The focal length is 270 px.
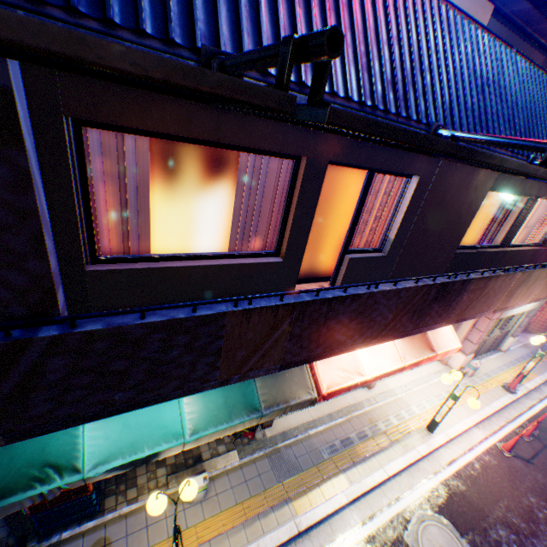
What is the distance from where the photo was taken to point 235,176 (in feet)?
13.1

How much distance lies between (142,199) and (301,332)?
2.69 metres

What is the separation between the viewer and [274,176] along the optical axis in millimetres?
4145

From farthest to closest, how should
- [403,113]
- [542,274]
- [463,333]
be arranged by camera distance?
[463,333] > [542,274] > [403,113]

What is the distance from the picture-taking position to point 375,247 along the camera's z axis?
241 inches

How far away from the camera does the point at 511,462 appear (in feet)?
27.0

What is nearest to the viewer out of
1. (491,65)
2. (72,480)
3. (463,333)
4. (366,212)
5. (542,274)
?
(72,480)

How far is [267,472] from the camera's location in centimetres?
654

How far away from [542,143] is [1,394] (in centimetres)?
493

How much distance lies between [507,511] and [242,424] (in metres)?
7.73

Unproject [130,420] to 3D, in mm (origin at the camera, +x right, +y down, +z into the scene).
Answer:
(-2159, 2224, 4125)

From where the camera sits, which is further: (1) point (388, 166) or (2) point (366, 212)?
(2) point (366, 212)

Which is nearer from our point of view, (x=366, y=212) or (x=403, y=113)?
(x=403, y=113)

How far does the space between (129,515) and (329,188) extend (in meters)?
7.38

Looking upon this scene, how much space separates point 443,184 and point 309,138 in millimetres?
3405

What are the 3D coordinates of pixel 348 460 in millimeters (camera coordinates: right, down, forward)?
(1954, 4878, 7145)

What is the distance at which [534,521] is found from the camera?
6.90 meters

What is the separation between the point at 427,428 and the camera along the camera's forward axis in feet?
27.5

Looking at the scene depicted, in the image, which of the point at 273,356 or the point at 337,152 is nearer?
the point at 273,356

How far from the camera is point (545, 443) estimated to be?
29.8 ft

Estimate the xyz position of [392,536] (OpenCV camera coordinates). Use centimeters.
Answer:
(265, 584, 608)

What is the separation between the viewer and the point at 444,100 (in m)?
3.16

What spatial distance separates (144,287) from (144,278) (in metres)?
0.15
